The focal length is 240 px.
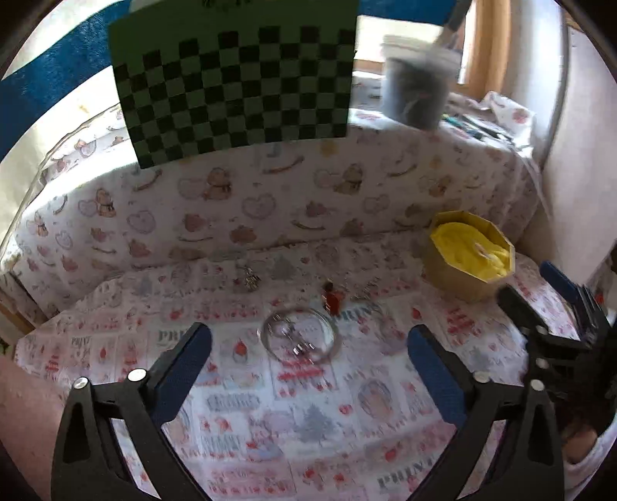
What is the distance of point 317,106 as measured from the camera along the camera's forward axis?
15.0 cm

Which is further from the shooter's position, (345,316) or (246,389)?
(345,316)

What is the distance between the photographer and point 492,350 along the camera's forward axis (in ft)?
0.61

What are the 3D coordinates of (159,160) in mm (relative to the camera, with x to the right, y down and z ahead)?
(-117, -77, 150)

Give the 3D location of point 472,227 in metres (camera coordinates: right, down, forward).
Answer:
(0.230, -0.041, 0.269)

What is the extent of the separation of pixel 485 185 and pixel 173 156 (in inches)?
15.17

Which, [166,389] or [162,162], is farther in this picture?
[162,162]

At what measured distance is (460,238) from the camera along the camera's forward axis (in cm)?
27.1

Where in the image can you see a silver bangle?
[302,334]

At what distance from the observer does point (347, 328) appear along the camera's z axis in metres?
0.22

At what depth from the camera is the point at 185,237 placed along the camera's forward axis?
239 mm

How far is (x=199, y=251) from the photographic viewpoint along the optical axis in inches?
10.27

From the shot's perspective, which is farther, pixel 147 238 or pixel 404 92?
pixel 147 238

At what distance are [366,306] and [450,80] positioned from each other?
0.902ft

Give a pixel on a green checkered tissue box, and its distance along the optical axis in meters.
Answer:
[235,80], 0.121 meters

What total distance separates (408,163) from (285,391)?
0.26 m

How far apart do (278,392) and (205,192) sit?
0.19 metres

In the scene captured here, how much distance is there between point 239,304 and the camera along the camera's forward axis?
229 mm

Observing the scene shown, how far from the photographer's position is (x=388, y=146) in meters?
0.21

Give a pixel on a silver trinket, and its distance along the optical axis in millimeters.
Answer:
(252,278), 253 millimeters
